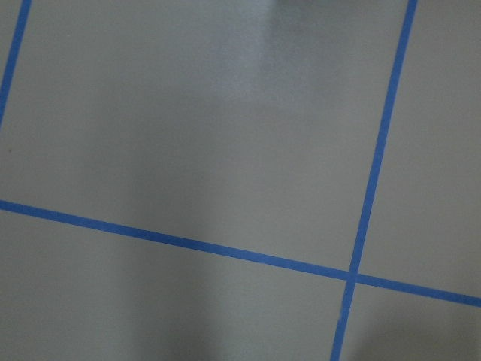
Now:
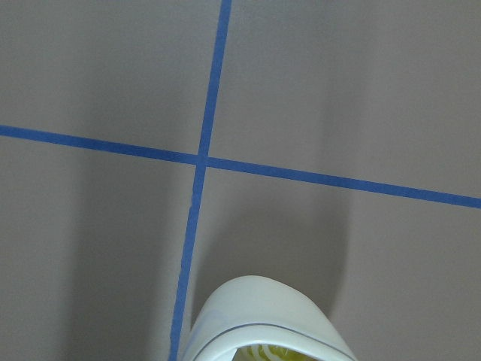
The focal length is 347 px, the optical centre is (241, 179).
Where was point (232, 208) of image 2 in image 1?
[378, 323]
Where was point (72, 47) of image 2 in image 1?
[243, 169]
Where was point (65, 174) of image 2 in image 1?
[227, 283]
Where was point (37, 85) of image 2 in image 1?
[209, 201]
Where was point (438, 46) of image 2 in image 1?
out of view
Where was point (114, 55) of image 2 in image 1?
[280, 178]
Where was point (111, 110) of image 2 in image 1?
[274, 228]
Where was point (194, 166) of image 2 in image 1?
[345, 282]
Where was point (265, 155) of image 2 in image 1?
[411, 275]
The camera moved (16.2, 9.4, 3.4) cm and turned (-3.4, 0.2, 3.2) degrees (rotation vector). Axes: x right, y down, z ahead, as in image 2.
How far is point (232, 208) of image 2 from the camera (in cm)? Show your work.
Same point in image 1: (378, 323)
Lens distortion: small
Without the rotation = (378, 323) rotated by (3.4, -0.2, -3.2) degrees = (381, 292)
Shift in x = 381 − 232 = 149 px
Pixels from centre = 381 − 241 = 140 px
Depth = (focal length × move right − pixels from centre × move ahead) ÷ shift = (347 × 16.2 − 140 × 3.4) ÷ 149 = (5621.4 − 476) ÷ 149 = 5145.4 ÷ 149 = 34.5 cm
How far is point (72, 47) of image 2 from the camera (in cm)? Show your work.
Same point in image 1: (243, 169)
Lens distortion: small
Without the rotation = (243, 169) rotated by (3.4, -0.2, -3.2) degrees = (241, 148)
Shift in x = 241 − 72 = 169 px
Pixels from centre = 241 − 241 = 0 px
Depth = (focal length × move right − pixels from centre × move ahead) ÷ shift = (347 × 16.2 − 0 × 3.4) ÷ 169 = (5621.4 − 0) ÷ 169 = 5621.4 ÷ 169 = 33.3 cm
